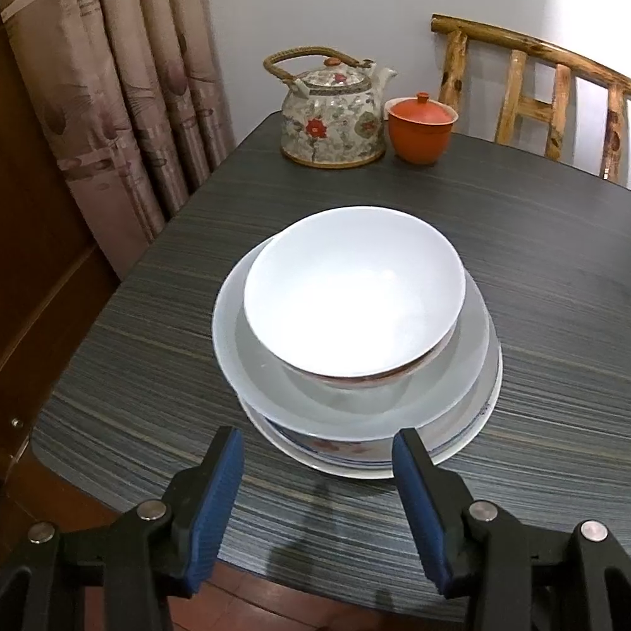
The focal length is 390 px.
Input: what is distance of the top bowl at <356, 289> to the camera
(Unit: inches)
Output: 7.8
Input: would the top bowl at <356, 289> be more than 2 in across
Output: yes
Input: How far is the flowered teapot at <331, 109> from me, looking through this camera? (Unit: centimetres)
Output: 38.5
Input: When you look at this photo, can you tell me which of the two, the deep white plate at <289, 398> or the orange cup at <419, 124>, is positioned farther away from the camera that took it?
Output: orange cup
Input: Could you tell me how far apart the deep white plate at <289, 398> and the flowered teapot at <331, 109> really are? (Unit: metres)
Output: 0.343
